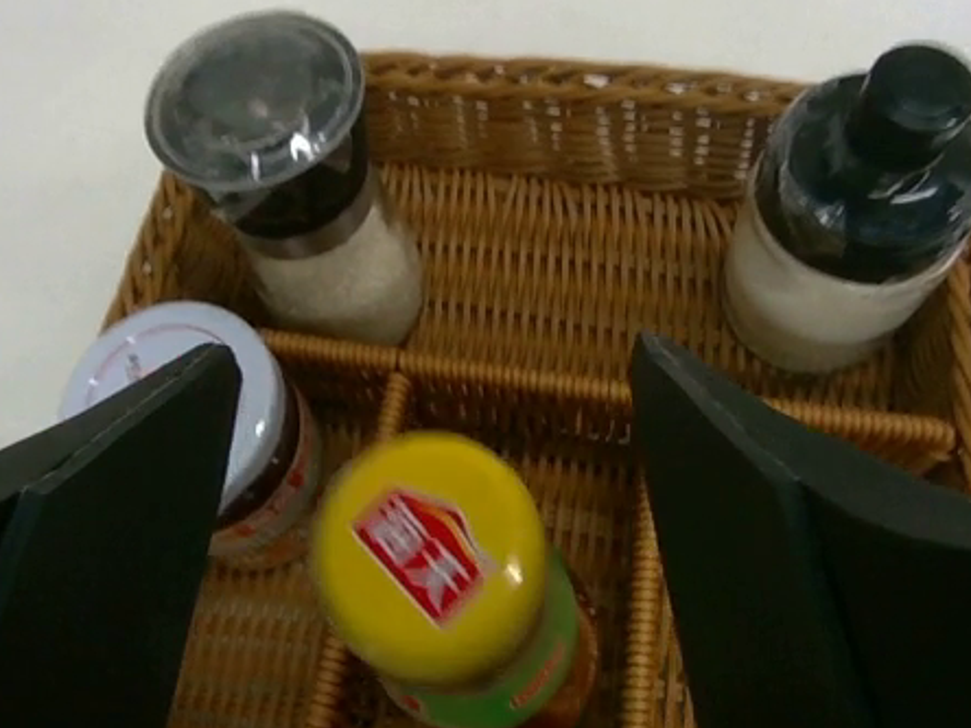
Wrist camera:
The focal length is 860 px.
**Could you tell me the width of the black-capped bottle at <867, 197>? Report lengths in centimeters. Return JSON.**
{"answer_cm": 6.0}

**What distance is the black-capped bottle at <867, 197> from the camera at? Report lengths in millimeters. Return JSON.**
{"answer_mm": 223}

